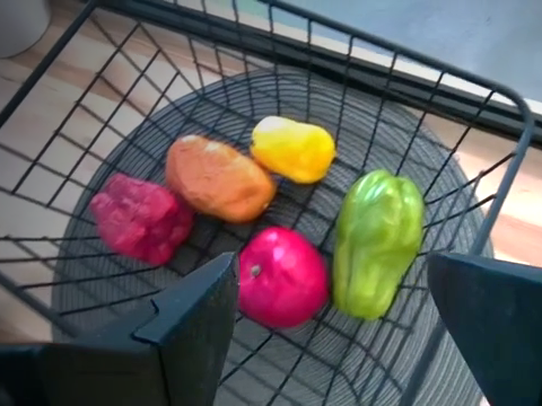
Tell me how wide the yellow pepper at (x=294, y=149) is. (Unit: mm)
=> 44 millimetres
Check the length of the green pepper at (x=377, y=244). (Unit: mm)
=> 101 millimetres
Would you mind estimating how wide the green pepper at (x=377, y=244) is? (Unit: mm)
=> 56 millimetres
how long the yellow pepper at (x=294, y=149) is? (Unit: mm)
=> 67 millimetres
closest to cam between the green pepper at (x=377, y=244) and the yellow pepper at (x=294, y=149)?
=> The green pepper
